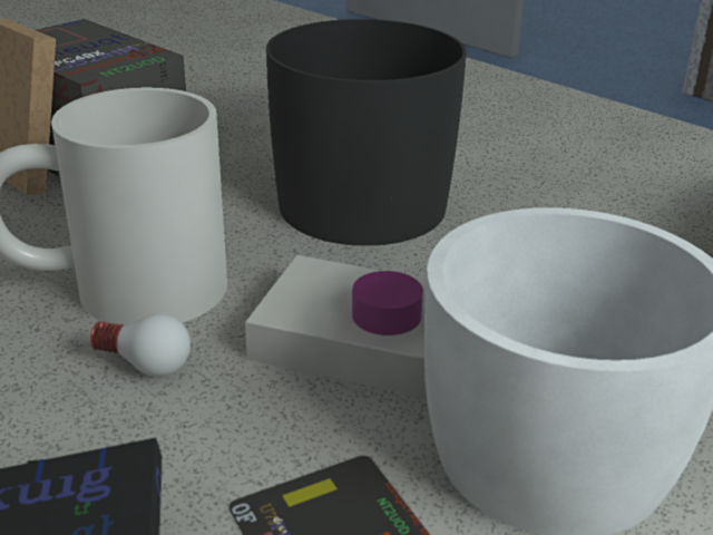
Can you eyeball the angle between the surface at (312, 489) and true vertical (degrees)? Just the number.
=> 90
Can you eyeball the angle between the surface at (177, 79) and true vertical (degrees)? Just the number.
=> 0
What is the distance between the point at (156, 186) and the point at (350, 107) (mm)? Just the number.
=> 103
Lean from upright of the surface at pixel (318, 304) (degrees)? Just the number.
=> 90
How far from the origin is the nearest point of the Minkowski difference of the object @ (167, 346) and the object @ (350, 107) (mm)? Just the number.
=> 111
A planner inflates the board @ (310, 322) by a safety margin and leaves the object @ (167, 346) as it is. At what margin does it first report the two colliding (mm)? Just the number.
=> 22
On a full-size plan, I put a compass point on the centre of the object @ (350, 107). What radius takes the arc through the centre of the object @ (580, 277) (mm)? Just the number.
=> 206
